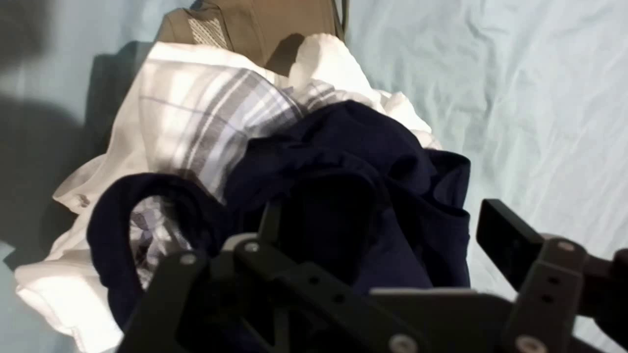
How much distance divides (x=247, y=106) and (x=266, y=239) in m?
0.11

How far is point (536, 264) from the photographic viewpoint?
0.10 metres

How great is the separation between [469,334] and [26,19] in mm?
324

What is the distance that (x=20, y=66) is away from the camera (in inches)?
9.98

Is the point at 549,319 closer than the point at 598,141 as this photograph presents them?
Yes

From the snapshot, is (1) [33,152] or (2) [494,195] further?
(2) [494,195]

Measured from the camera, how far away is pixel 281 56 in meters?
0.35

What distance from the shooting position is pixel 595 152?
0.67 m

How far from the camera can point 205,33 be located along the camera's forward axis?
30.9 cm

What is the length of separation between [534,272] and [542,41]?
0.55 meters

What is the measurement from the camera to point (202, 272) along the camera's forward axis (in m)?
0.10

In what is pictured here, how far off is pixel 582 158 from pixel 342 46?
0.57 m

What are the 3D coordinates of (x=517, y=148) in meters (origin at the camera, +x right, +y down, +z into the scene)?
(0.318, -0.046, 0.568)

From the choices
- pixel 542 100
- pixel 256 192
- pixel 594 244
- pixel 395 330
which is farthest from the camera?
pixel 594 244

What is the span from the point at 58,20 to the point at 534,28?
1.838ft

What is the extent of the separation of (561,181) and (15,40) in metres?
0.77

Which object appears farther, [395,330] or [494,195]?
[494,195]

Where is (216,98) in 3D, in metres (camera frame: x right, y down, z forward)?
(-0.055, -0.044, 0.199)

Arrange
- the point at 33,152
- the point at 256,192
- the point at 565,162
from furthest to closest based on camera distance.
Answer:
the point at 565,162
the point at 33,152
the point at 256,192

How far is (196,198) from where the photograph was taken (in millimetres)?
182

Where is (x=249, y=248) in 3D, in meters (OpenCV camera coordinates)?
(-0.021, 0.022, 0.114)

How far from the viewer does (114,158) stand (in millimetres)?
236

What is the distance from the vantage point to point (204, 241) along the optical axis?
19.4 cm
